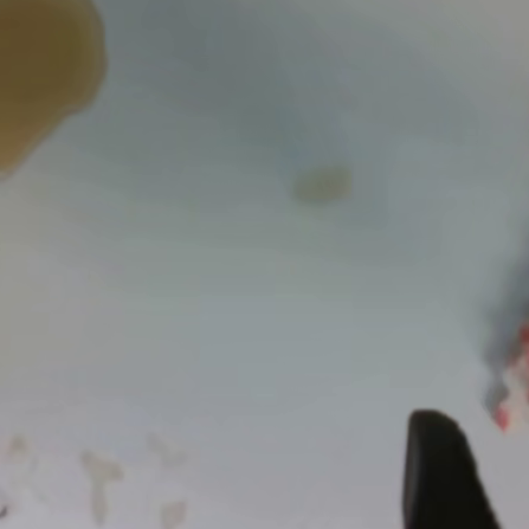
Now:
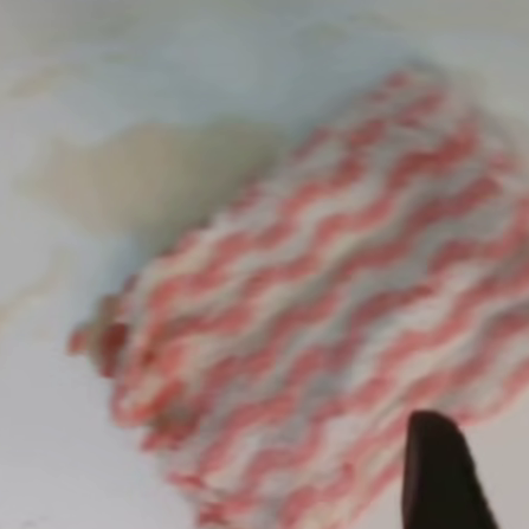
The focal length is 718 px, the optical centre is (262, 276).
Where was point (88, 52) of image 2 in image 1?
out of view
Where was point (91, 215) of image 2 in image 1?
out of view
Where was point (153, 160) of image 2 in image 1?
out of view
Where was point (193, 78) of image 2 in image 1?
out of view
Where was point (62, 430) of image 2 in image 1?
out of view
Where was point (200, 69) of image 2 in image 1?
out of view
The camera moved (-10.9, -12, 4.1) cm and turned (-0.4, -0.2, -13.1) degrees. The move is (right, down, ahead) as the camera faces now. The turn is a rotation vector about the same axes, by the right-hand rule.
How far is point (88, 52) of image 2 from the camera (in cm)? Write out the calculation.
Same point in image 1: out of view, so can't triangulate
Depth by eye ≈ 21.3 cm
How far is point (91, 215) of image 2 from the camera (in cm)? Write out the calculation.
Same point in image 1: out of view, so can't triangulate
Depth by eye ≈ 21.3 cm
